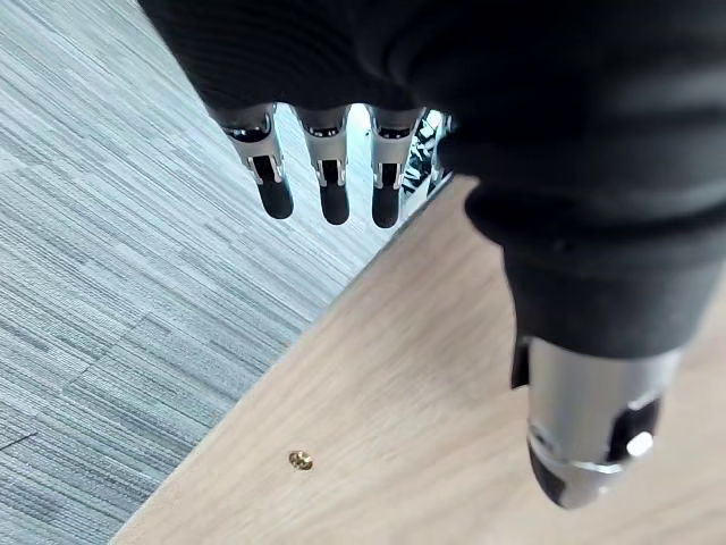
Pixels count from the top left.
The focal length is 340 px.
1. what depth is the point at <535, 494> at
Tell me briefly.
Roughly 8.3 centimeters.
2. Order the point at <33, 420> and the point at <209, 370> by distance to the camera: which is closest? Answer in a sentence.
The point at <33, 420> is nearer.
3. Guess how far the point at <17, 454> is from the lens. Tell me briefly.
Depth: 51.5 centimeters.
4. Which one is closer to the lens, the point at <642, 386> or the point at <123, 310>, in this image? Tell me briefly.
Closer: the point at <642, 386>
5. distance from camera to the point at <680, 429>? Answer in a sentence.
The camera is 6.9 centimeters from the point at <680, 429>.
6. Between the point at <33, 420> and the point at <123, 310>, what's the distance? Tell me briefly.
Just about 28.4 centimeters.
